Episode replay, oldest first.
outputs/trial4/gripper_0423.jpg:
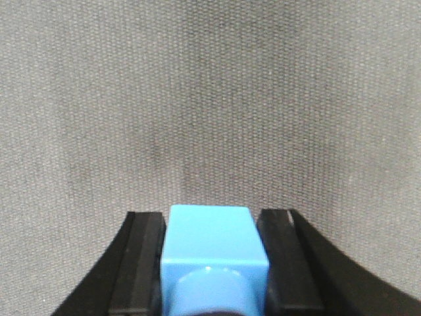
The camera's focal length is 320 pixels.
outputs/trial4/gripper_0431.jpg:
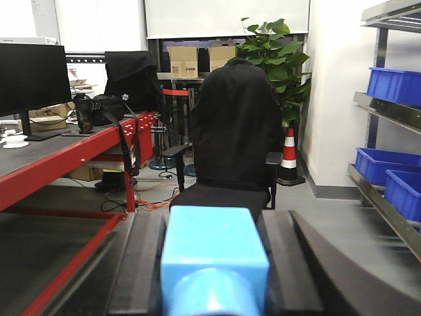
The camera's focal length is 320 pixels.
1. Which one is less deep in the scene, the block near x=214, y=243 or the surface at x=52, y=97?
The block near x=214, y=243, it seems.
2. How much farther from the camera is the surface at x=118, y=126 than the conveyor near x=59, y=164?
The surface at x=118, y=126 is farther by 0.516 m.
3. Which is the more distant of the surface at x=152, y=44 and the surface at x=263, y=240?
The surface at x=152, y=44 is more distant.
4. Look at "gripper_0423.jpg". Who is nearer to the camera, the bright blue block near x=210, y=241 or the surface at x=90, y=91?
Closer: the bright blue block near x=210, y=241
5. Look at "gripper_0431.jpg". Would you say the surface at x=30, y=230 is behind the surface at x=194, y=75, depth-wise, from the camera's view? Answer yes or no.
No
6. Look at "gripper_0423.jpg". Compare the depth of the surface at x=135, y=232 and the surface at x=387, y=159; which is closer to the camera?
The surface at x=135, y=232 is closer.
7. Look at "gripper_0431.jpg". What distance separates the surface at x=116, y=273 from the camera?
Roughly 0.077 m from the viewpoint.
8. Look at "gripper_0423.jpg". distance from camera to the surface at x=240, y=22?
It's roughly 0.141 m from the lens.
